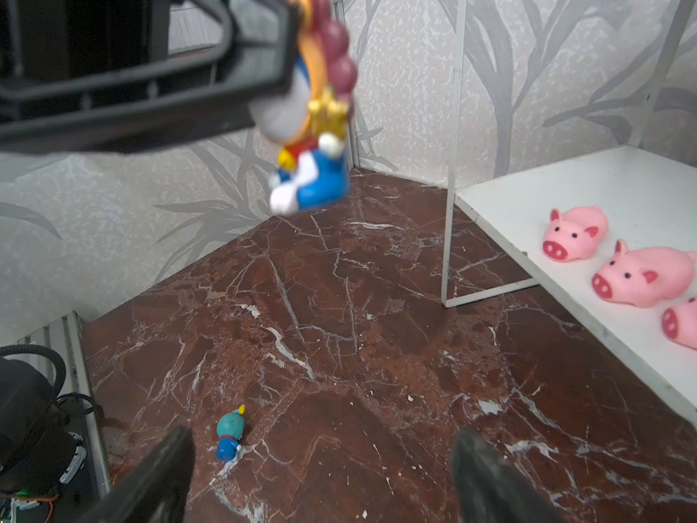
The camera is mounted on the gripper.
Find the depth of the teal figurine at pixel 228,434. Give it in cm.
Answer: The camera is 32.6cm from the teal figurine at pixel 228,434.
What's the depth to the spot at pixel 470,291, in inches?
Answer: 18.5in.
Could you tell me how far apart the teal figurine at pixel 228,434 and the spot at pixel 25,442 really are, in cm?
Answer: approx 18.3cm
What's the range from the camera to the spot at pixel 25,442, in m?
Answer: Its depth is about 0.265m.
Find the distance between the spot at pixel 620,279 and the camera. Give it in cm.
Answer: Close to 20.7cm.
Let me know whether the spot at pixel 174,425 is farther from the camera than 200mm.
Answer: yes
